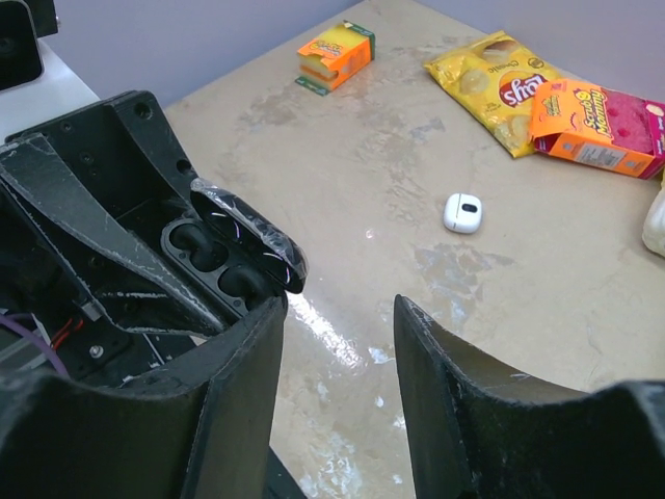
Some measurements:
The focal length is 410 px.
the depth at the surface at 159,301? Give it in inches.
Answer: About 7.5 inches
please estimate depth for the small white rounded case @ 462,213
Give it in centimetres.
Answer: About 49.7 centimetres
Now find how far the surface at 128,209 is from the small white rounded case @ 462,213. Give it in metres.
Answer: About 0.386 metres
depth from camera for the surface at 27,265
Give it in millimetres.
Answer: About 362 millimetres
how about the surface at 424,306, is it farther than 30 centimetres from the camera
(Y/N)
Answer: Y
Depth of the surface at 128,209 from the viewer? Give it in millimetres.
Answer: About 212 millimetres
